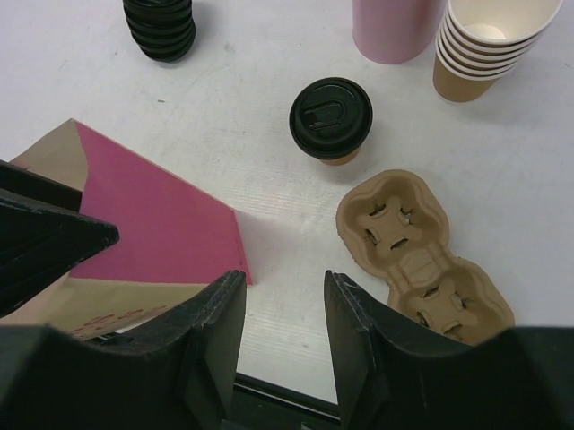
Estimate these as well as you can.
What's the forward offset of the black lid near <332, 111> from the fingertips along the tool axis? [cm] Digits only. 23.6
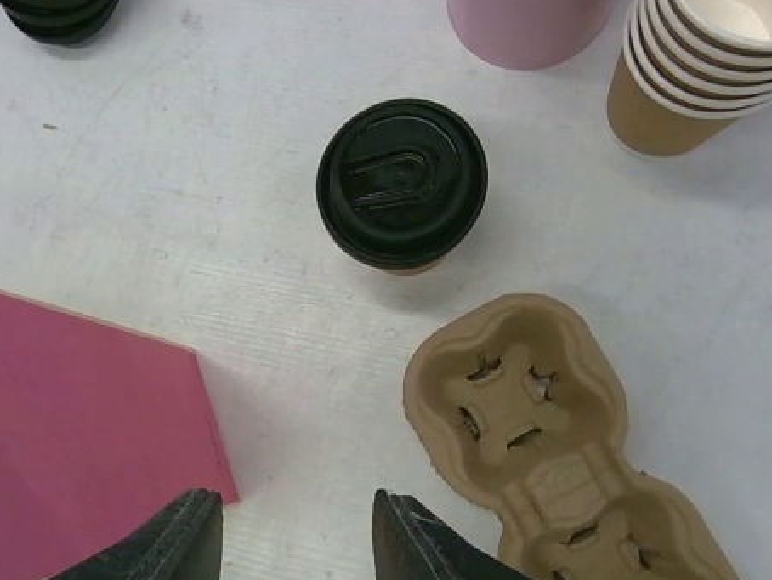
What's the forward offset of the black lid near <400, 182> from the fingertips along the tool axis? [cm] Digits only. 21.3
